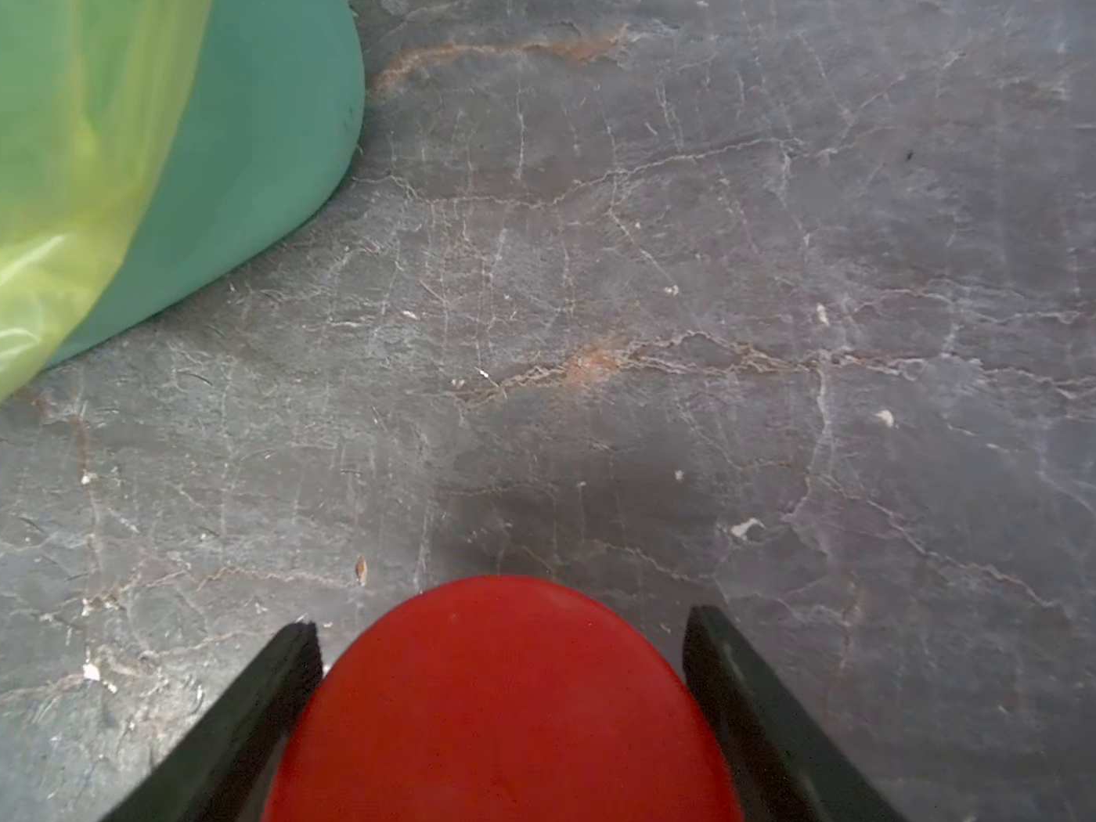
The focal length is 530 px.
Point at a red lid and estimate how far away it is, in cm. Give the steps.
Location: (499, 721)
Endpoints: (304, 713), (700, 713)
Apparent size = 700 - 304 = 396 px
Physical size ≈ 5.9 cm
Distance = focal length × physical size / apparent size = 530 × 5.9 / 396 = 7.9 cm
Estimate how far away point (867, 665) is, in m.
0.13
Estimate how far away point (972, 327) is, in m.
0.14
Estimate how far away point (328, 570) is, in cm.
14.2
